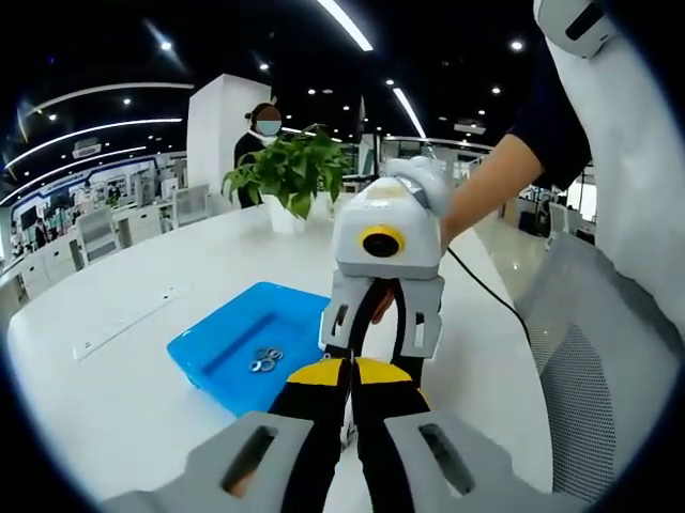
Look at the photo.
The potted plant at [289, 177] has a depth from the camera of 0.6 meters.
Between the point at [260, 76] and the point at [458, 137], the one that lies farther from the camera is the point at [458, 137].
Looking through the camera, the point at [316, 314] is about 0.3 meters away.
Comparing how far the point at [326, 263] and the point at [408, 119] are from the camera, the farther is the point at [408, 119].
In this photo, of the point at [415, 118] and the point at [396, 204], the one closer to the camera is the point at [396, 204].
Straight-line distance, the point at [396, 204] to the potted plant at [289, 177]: 0.5 meters.
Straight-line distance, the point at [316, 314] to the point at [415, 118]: 5.7 meters.
